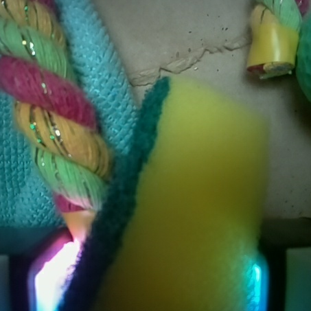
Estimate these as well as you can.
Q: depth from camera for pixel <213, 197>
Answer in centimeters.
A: roughly 6.9 cm
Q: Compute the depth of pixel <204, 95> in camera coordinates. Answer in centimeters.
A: roughly 7.4 cm
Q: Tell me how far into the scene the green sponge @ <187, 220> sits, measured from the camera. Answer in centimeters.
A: roughly 6.7 cm
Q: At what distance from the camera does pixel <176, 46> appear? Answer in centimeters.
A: roughly 7.6 cm
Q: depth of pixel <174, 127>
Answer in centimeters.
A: roughly 7.1 cm
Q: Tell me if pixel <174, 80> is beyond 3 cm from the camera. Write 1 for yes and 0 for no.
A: 1
